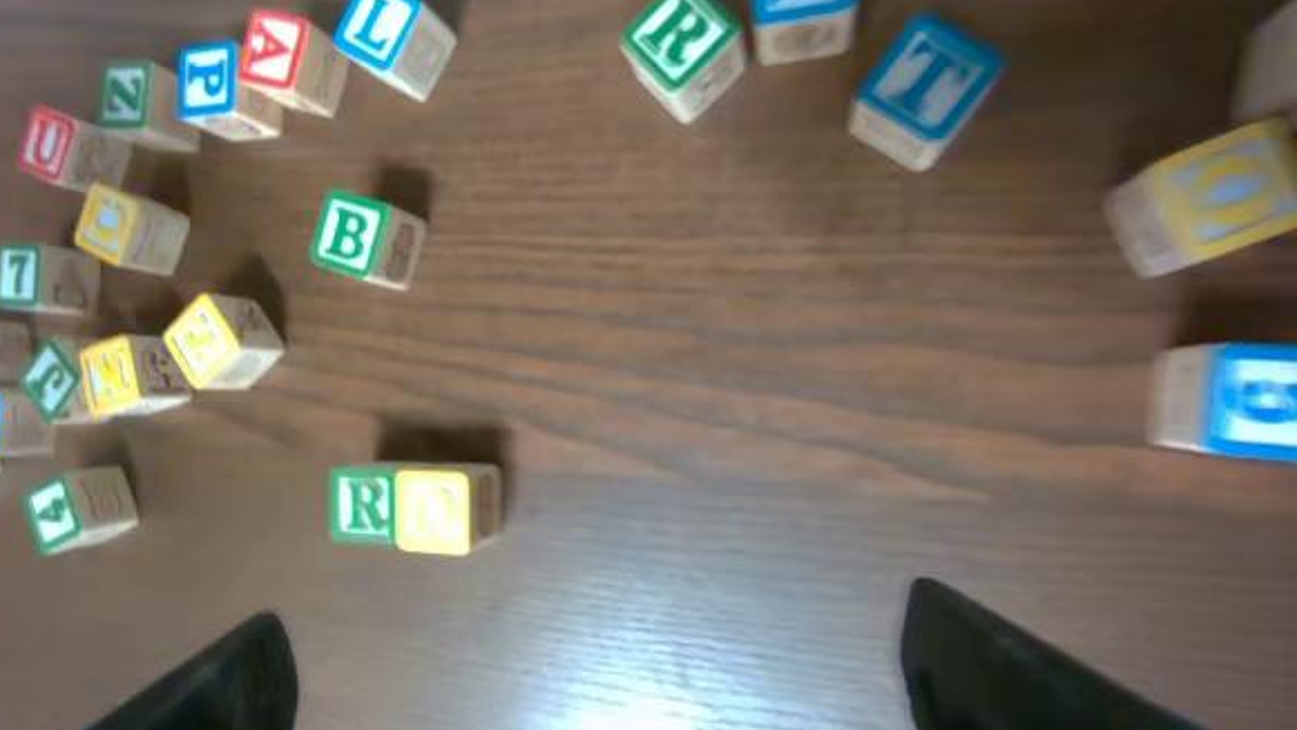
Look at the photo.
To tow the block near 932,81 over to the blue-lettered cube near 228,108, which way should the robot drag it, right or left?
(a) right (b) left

(b)

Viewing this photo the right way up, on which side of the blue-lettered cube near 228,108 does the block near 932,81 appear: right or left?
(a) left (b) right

(b)

